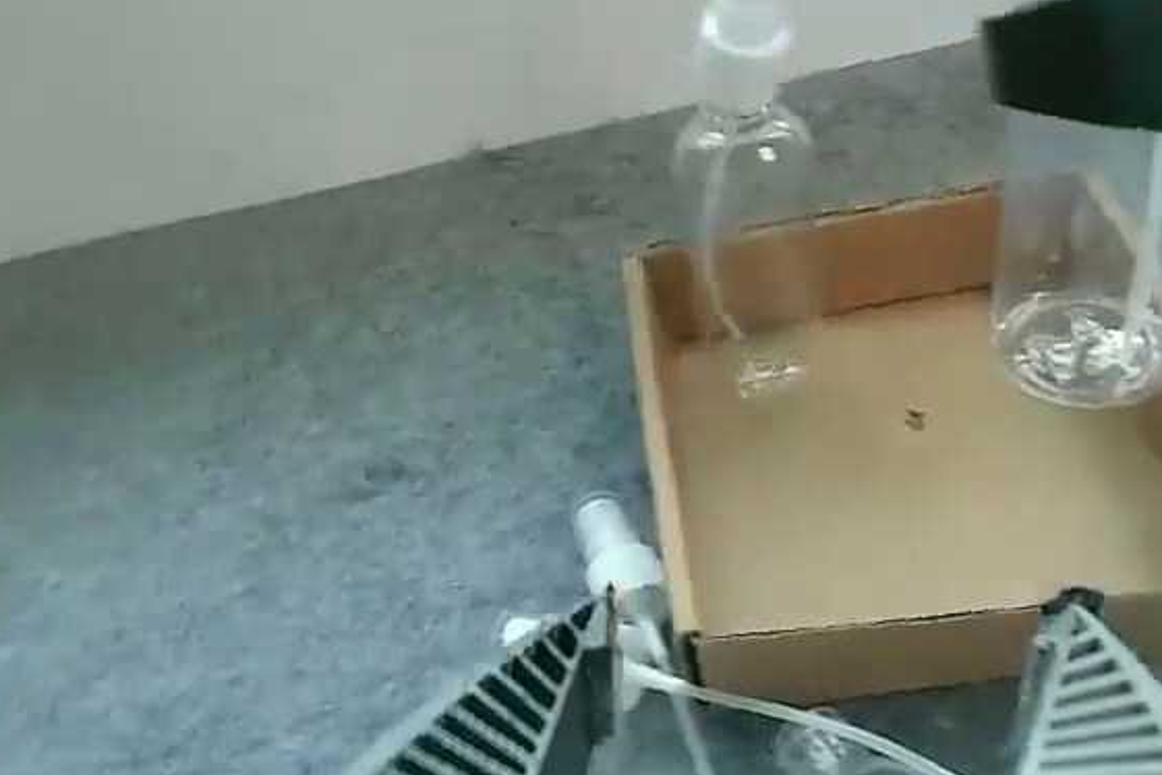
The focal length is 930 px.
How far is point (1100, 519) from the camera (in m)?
0.267
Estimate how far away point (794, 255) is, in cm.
28.7
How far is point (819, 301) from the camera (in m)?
0.334
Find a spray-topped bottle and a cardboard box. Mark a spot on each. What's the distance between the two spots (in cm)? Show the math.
Spray-topped bottle: pixel (744, 160), depth ≈ 25.7 cm
Cardboard box: pixel (873, 527), depth ≈ 27.8 cm
Offset in the image plane ≈ 11.0 cm
Depth offset = 27.8 - 25.7 = 2.1 cm
Straight-line distance = sqrt(offset in the image plane^2 + depth offset^2) = sqrt(11.0^2 + 2.1^2) = 11.2 cm
